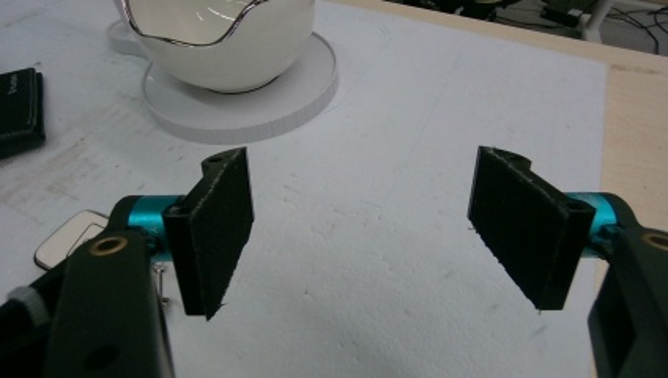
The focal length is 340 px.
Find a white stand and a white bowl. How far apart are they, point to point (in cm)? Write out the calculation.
White stand: at (260, 101), depth ≈ 26.7 cm
White bowl: at (221, 40), depth ≈ 21.1 cm
Difference across the image ≈ 2.8 cm
Depth difference = 26.7 - 21.1 = 5.6 cm
Distance = √(difference across the image² + depth difference²) = √(2.8² + 5.6²) = 6.3 cm
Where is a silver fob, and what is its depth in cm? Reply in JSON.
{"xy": [68, 237], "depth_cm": 18.9}
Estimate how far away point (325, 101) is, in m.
0.279
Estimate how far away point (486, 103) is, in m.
0.281
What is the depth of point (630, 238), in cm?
7.0
